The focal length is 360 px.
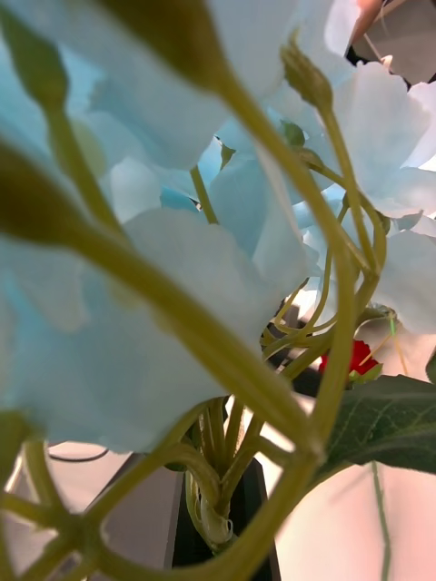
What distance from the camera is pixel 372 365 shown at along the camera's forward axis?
483mm

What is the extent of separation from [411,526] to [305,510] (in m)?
0.14

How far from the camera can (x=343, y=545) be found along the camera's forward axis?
39.5 centimetres

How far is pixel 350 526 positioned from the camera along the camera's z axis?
0.40 meters

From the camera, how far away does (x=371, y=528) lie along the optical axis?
38.1 cm

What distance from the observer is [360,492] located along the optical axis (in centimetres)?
41.5

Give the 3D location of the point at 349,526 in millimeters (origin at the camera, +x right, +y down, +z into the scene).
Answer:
(154, 268, 402)

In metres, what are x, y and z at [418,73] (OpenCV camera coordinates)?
(1.315, -1.401, 2.267)

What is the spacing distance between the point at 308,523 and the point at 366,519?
0.08m

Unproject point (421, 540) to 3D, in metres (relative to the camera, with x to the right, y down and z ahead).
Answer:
(0.201, 0.240, 0.340)

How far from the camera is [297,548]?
0.44 metres

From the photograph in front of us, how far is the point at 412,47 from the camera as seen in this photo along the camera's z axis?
2.15m

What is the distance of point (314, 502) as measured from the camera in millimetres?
455

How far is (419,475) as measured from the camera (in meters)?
0.37
